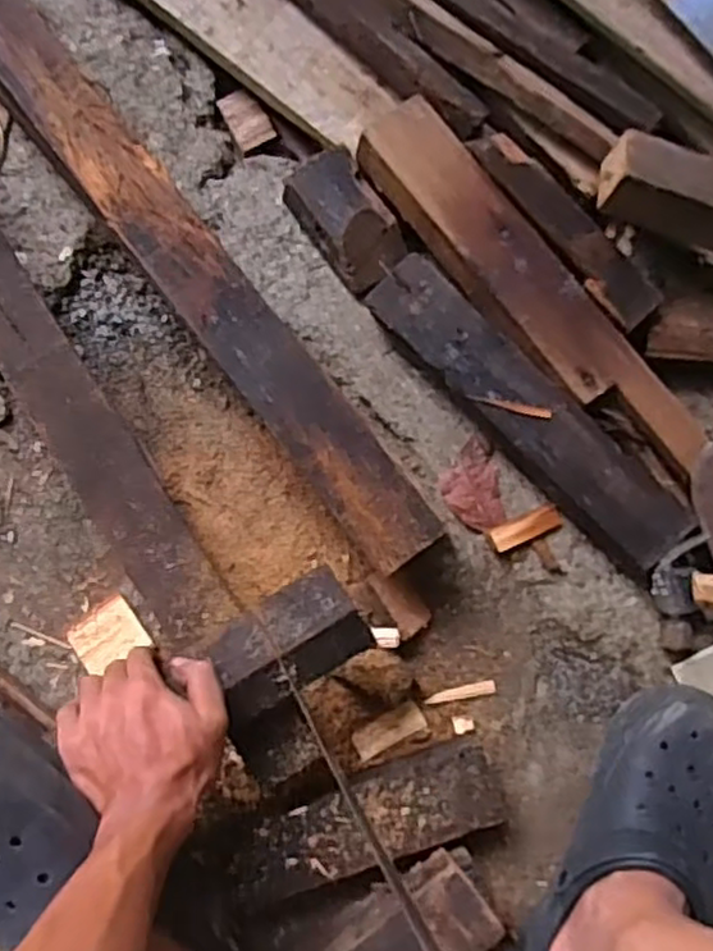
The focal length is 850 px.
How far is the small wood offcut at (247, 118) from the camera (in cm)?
77.8
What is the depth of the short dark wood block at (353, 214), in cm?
72.7
